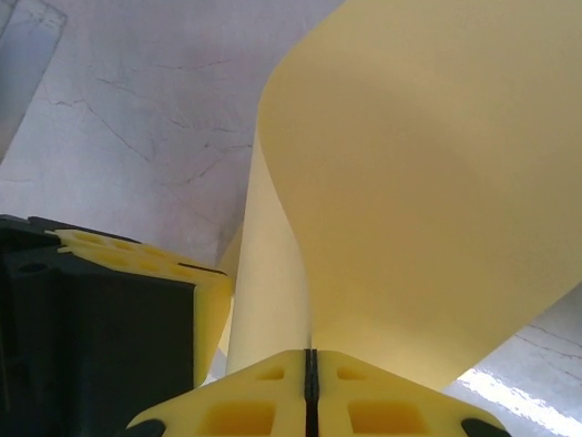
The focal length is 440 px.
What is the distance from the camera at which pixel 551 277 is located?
109 mm

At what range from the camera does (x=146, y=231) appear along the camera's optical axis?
8.12 inches

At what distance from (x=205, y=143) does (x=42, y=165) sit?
137 millimetres

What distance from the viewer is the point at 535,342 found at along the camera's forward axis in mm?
114

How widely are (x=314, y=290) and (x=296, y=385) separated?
0.232 feet

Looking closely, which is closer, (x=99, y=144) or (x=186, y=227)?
(x=186, y=227)

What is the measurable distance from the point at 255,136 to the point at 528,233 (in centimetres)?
9.1

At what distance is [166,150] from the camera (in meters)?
0.192

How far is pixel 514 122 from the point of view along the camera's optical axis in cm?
10.9

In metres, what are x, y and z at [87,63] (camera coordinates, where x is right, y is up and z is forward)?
(-0.103, 0.078, 0.221)

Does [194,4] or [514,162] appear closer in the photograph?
[514,162]

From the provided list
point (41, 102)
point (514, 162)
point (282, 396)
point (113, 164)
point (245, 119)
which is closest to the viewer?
point (282, 396)

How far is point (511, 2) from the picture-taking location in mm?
107

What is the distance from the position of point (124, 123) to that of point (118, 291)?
0.117 meters

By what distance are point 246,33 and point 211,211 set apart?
70mm

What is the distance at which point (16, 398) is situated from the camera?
0.113 metres

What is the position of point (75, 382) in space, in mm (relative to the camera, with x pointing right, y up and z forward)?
(-57, -43, 117)

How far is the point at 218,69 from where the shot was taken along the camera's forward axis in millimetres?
169

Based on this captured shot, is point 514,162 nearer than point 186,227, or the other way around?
point 514,162

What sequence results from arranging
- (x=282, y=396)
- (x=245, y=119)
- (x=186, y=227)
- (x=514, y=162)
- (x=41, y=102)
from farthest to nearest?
(x=41, y=102), (x=186, y=227), (x=245, y=119), (x=514, y=162), (x=282, y=396)

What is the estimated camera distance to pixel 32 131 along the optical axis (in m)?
0.261

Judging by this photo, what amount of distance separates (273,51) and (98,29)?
111 mm

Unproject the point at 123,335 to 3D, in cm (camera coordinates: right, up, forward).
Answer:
(-4.5, -3.2, 12.0)
